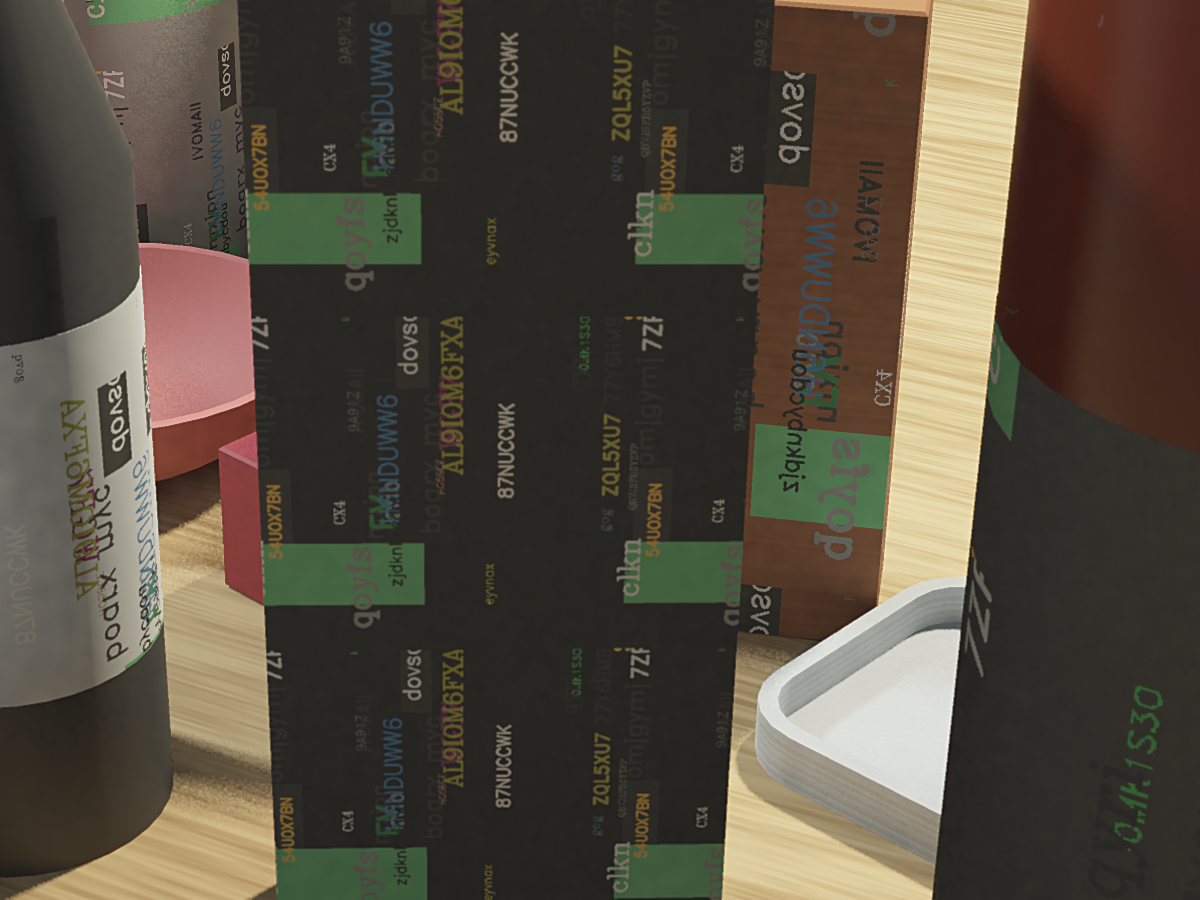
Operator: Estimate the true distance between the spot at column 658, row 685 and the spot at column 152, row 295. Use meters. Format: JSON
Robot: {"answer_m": 0.329}
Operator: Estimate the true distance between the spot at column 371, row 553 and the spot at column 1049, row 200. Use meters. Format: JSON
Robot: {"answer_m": 0.114}
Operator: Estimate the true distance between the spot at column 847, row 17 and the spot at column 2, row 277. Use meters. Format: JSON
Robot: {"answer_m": 0.178}
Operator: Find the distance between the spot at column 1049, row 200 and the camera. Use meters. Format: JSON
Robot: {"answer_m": 0.351}
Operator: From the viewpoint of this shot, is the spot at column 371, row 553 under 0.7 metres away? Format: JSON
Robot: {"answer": true}
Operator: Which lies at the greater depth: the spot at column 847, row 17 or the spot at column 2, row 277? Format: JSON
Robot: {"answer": "spot at column 847, row 17"}
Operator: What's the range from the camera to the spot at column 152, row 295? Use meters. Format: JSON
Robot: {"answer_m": 0.695}
